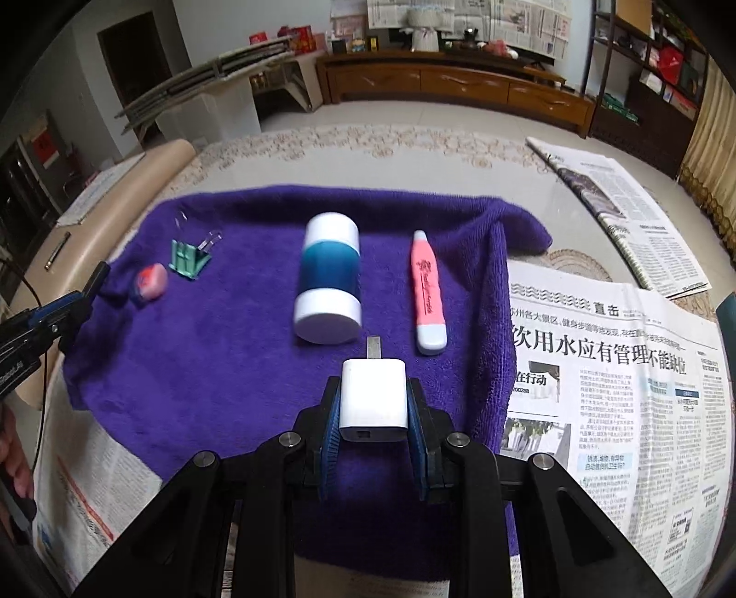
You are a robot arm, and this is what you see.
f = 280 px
Seen from the camera, the spot at (511, 238) lies at a depth of 17.8 centimetres.
Of the spot at (568, 266) and the spot at (466, 126), the one in front from the camera's view is the spot at (568, 266).
Between the spot at (522, 406) and the spot at (428, 128), the one that comes first in depth is the spot at (522, 406).
The camera is separated from the spot at (598, 393) by 13.2 centimetres.
Relative to the camera, the spot at (585, 289) sits at a depth of 17.2 centimetres.
The distance from the spot at (466, 126) to the spot at (511, 238) is 146.5 centimetres.
